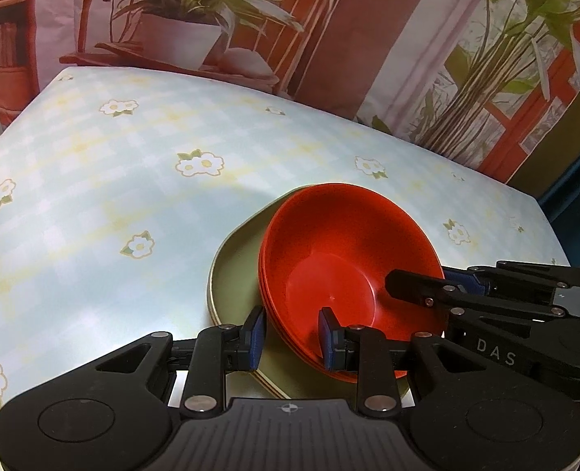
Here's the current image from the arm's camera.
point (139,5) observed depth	32.6cm.
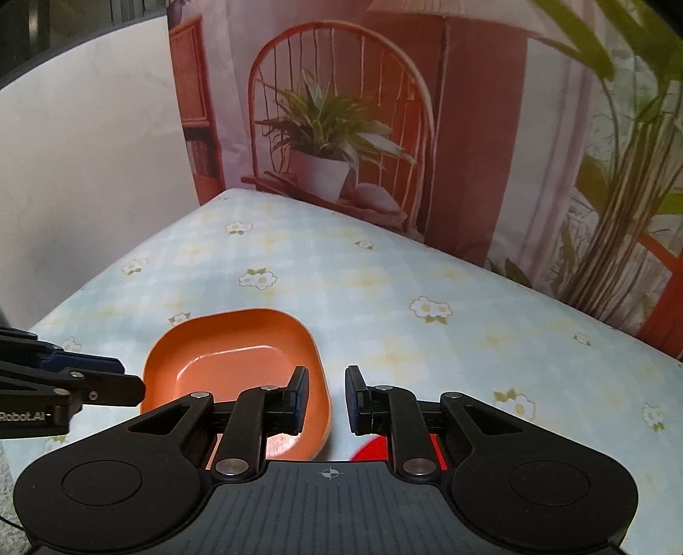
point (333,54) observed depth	40.1cm.
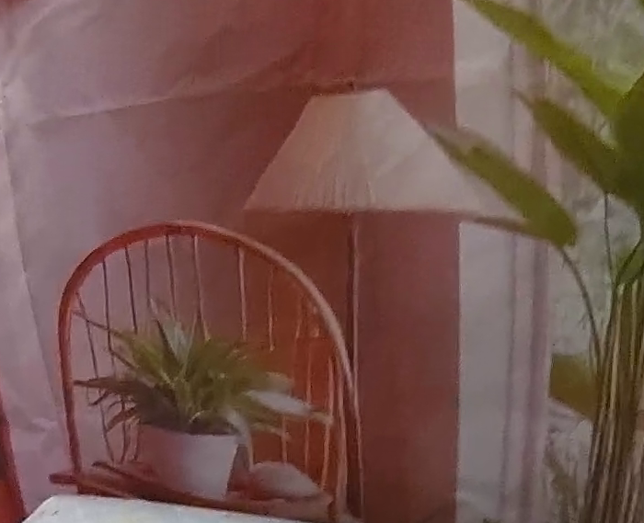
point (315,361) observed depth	75.0cm.
